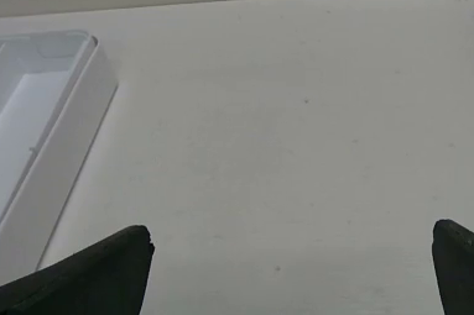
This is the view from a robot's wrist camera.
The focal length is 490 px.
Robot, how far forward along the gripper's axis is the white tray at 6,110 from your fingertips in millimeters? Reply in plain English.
216 millimeters ahead.

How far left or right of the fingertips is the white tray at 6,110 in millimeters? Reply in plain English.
Around 243 millimeters to the left.

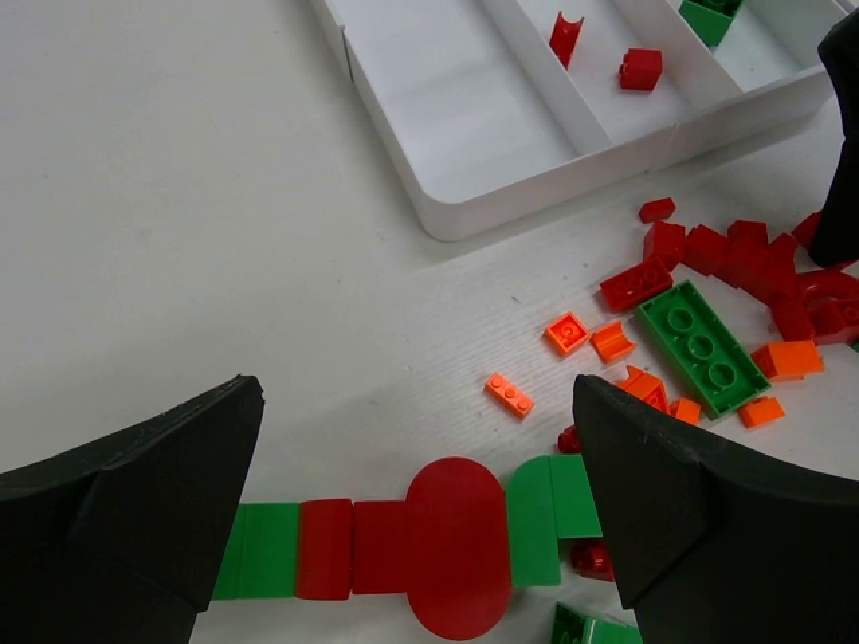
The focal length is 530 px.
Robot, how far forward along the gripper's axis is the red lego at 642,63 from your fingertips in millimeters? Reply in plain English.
234 millimeters ahead.

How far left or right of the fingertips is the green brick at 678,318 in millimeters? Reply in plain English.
Around 129 millimeters to the right.

